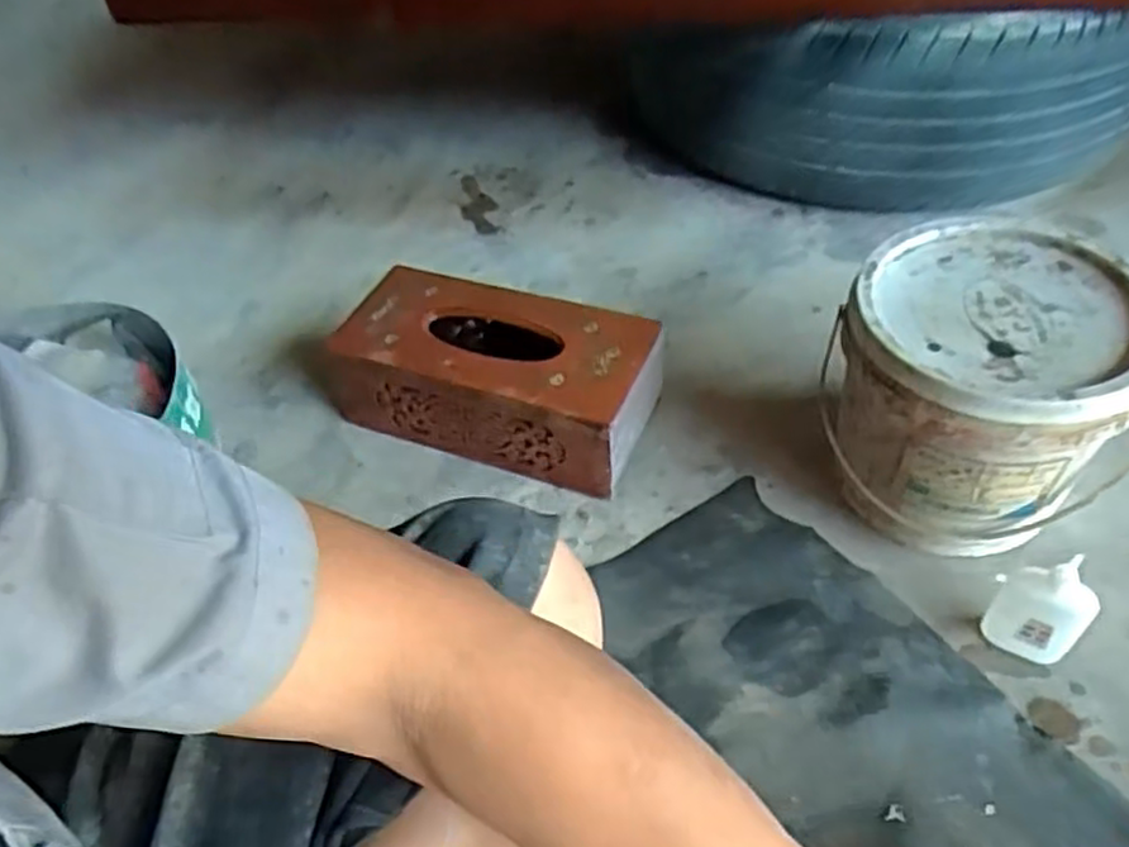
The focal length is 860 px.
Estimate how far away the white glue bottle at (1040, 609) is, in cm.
56.5
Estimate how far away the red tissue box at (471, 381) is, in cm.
74.7
